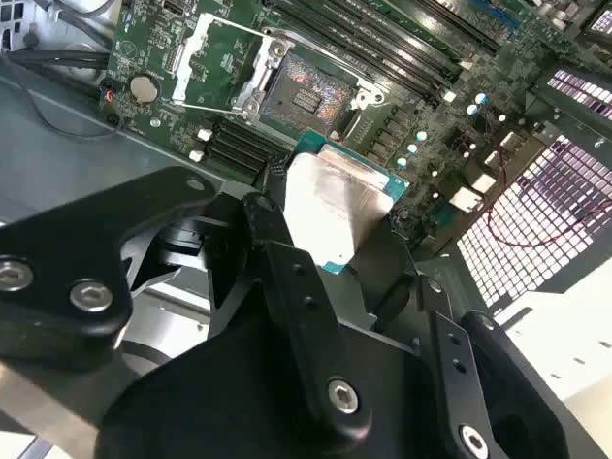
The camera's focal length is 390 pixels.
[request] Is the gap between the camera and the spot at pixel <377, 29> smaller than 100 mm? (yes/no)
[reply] No.
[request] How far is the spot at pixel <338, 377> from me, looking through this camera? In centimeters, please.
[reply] 6.4
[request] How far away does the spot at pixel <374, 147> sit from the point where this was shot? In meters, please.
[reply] 0.311
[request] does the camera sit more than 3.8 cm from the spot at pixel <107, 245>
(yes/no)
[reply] Yes.
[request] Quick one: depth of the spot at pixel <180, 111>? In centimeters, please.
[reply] 30.2
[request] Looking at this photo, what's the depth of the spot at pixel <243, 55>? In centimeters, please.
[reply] 27.8
